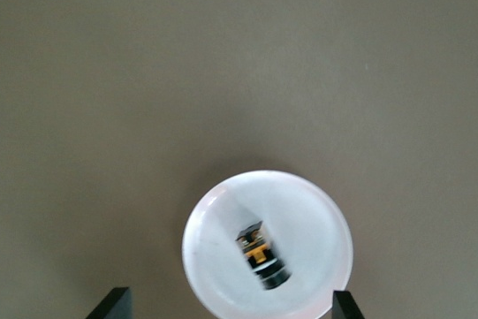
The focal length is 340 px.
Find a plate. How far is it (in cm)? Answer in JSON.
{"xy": [305, 224], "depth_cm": 37.7}
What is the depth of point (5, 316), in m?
0.434
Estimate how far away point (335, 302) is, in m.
0.139
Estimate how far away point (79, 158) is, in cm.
39.8
